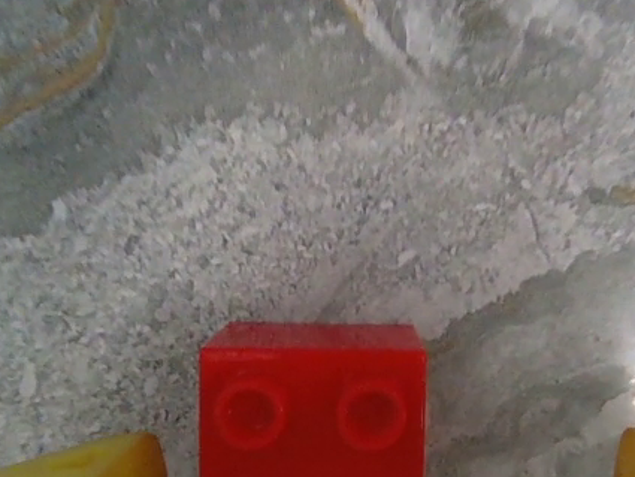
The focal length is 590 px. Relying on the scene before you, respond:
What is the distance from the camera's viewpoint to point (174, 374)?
4.02 inches

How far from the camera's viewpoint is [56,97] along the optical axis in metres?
0.101

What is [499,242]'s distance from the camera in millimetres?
97

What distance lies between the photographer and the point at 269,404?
0.270 feet

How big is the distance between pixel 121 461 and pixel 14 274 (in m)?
0.039

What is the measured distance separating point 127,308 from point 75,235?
0.015 metres

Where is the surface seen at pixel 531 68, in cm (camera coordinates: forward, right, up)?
(9.5, 3.6, 2.9)

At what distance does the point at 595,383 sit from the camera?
9.7 cm

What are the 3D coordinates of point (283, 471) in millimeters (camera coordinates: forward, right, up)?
(82, -5, -33)

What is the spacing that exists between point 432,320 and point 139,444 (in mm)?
49

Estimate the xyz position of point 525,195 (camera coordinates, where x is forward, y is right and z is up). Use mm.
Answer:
(96, 35, 7)

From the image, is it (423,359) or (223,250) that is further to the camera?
(223,250)

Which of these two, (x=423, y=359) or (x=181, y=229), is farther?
(x=181, y=229)

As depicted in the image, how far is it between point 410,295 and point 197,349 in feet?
0.122

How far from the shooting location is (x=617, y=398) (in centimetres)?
9.7

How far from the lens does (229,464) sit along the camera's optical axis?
83 mm

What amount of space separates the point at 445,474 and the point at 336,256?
0.140 feet

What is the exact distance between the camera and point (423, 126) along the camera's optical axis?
0.318 feet

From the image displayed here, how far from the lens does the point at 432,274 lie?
9.8cm

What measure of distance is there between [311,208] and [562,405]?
0.055m
